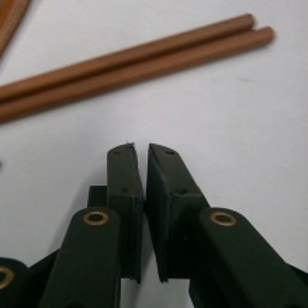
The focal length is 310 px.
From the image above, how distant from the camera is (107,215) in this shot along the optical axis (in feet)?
0.230

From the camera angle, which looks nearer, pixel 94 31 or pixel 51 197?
pixel 51 197

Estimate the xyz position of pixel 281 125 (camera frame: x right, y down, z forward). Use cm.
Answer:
(5.3, -1.2, 13.6)

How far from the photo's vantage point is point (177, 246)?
3.08 inches

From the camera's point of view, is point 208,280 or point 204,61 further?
point 204,61

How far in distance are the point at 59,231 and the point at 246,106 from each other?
9.3cm

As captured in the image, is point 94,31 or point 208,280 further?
point 94,31

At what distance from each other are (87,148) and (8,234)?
0.043 metres

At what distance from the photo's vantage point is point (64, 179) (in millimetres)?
113

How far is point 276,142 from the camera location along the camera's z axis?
13.3 centimetres

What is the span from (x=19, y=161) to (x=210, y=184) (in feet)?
0.245

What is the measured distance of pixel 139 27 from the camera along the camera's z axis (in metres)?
0.146

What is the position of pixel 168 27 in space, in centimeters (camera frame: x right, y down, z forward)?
(0.6, -6.1, 14.8)

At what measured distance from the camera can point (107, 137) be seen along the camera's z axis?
0.122m

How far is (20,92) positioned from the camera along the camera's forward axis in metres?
0.118

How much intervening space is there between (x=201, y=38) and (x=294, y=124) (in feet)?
0.179

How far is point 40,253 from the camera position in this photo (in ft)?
0.334
